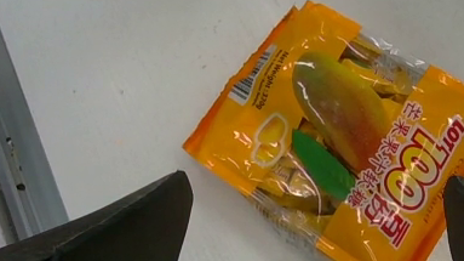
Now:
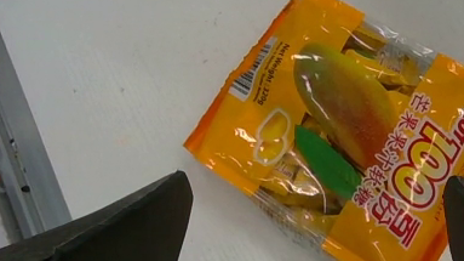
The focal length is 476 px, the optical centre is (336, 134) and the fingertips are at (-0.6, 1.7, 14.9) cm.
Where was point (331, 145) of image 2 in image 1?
[327, 148]
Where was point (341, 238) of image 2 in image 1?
[334, 238]
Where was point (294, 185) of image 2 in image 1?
[290, 186]
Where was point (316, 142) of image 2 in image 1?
[312, 145]
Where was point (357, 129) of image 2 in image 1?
[352, 134]
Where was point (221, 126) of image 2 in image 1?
[219, 129]
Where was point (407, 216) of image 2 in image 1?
[398, 217]
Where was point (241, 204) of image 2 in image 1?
[237, 204]
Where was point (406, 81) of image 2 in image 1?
[399, 91]
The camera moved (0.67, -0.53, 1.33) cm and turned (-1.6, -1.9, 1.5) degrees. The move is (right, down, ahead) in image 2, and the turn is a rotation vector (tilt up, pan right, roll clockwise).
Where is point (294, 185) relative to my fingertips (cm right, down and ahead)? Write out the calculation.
In image 1: (290, 186)
Lens distortion: small
Without the rotation = (290, 186) rotated by (1.6, 1.9, -1.5) degrees = (307, 173)
Parallax in x = 307 - 294 = 13 px
Pixels from centre = 307 - 336 = -29 px
Depth = (focal length · move right - pixels from centre · move ahead) / parallax = (476 · 0.67 - (-29) · 1.33) / 13 = (318.92 - (-38.57)) / 13 = 357.49 / 13 = 27.5 cm
Right of the camera = (x - centre x) · depth / focal length = (294 - 336) · 27.5 / 476 = -2.4 cm
Down from the camera = (y - centre y) · depth / focal length = (185 - 134) · 27.5 / 476 = 2.9 cm
Offset = (right, down, depth) - fingertips = (-2.4, 2.9, 27.5) - (-0.6, 1.7, 14.9) = (-1.8, 1.2, 12.6) cm
Would closing now pinch that exact spot? no
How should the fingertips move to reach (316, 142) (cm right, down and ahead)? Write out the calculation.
In image 1: (312, 145)
Lens distortion: small
Without the rotation = (312, 145) rotated by (1.6, 1.9, -1.5) degrees = (328, 132)
Parallax in x = 328 - 316 = 12 px
Pixels from centre = 328 - 336 = -8 px
Depth = (focal length · move right - pixels from centre · move ahead) / parallax = (476 · 0.67 - (-8) · 1.33) / 12 = (318.92 - (-10.64)) / 12 = 329.56 / 12 = 27.5 cm
Right of the camera = (x - centre x) · depth / focal length = (316 - 336) · 27.5 / 476 = -1.2 cm
Down from the camera = (y - centre y) · depth / focal length = (142 - 134) · 27.5 / 476 = 0.5 cm
Offset = (right, down, depth) - fingertips = (-1.2, 0.5, 27.5) - (-0.6, 1.7, 14.9) = (-0.6, -1.2, 12.6) cm
Would closing now pinch that exact spot? no
